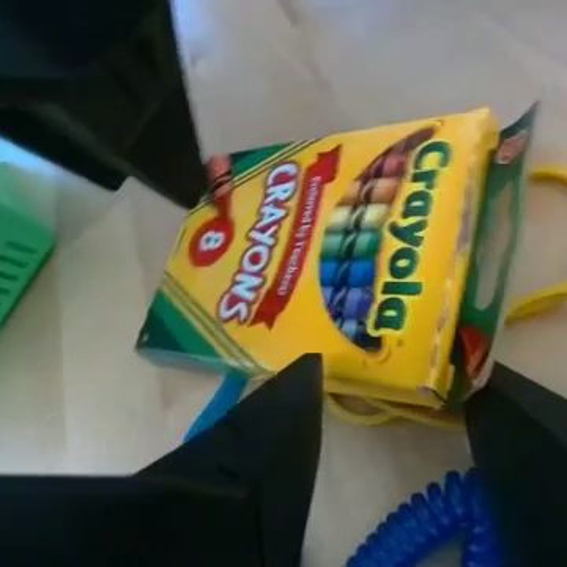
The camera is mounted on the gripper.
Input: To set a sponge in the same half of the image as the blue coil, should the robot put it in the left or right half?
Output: Right
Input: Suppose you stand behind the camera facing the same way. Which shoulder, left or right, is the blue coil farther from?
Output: Left
